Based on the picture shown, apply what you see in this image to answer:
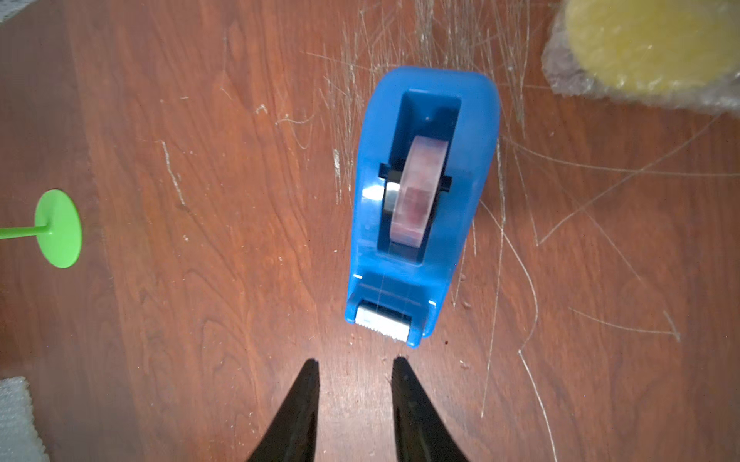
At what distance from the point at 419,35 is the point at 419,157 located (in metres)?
0.090

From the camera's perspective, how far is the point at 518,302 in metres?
0.140

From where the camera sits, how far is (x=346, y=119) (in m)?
0.162

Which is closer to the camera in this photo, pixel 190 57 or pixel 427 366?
pixel 427 366

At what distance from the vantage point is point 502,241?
5.52 inches

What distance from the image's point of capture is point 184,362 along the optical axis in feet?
0.732

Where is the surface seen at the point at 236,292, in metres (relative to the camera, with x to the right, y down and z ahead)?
(-0.094, 0.047, 0.200)

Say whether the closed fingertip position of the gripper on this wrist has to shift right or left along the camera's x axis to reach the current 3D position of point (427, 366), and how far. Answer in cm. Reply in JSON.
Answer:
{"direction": "right", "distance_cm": 4.2}

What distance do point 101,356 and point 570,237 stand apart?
1.323 feet

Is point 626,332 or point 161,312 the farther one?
point 161,312

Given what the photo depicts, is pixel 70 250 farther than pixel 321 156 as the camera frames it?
Yes

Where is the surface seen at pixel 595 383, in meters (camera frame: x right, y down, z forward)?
(0.122, 0.075, 0.133)

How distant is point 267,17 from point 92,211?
0.776 feet

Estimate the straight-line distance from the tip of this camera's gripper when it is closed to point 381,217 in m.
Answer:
0.060

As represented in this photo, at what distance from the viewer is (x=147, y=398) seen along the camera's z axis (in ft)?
0.795

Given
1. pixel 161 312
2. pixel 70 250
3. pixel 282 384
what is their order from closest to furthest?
1. pixel 282 384
2. pixel 161 312
3. pixel 70 250

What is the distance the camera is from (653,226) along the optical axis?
0.121 m

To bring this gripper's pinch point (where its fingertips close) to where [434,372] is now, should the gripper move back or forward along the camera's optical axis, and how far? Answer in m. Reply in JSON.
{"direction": "forward", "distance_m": 0.062}

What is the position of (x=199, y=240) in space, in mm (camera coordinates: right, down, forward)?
(-126, 10, 207)

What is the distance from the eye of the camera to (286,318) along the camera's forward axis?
0.187m

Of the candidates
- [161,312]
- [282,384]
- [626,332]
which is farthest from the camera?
[161,312]

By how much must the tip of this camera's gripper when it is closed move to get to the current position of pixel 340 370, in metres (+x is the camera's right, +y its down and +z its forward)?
(-0.012, 0.041, 0.082)

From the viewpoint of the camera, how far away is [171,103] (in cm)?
20.7

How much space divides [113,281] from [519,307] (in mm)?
335

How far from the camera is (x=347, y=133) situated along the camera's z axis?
0.533 feet

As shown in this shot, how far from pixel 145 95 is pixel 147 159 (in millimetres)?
49

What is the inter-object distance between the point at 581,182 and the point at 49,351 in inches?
19.76
